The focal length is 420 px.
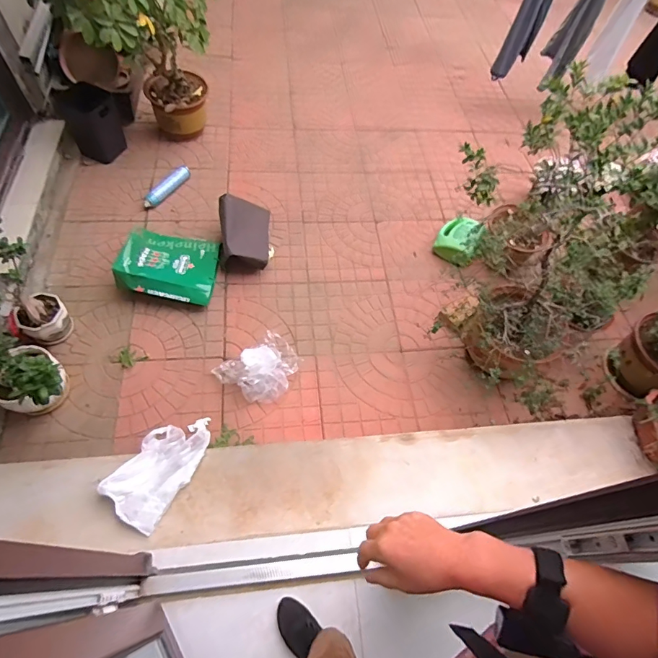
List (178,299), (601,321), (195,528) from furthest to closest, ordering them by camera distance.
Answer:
(178,299) → (601,321) → (195,528)

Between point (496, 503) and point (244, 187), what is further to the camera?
point (244, 187)

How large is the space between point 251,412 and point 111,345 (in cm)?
73.5

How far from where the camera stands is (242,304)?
2.085 metres

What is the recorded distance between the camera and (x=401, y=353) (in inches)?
79.96

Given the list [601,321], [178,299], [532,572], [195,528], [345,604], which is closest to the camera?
[532,572]

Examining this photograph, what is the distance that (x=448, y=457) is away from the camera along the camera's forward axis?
158.5 cm

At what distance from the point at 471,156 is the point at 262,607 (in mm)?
1963

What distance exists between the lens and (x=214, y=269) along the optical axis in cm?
212.0

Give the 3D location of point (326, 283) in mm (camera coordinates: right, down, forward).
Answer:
(-13, -239, 2226)

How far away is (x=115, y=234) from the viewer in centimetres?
227.2

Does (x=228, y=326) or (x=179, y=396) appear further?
(x=228, y=326)

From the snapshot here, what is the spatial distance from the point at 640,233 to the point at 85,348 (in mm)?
2766

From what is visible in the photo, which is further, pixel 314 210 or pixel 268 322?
pixel 314 210

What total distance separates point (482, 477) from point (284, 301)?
3.956 feet

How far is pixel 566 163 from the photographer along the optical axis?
203.3 centimetres

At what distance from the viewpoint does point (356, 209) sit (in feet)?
8.488

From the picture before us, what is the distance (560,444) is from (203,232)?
197.0 cm

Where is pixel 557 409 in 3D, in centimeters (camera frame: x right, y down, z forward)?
(104.5, 36.8, 192.0)

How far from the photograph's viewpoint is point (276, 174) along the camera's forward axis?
9.100ft

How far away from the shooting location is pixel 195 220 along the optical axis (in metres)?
2.330

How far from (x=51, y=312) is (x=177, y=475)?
937 mm

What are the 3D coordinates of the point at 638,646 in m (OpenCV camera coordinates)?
(0.250, 0.257, 0.339)
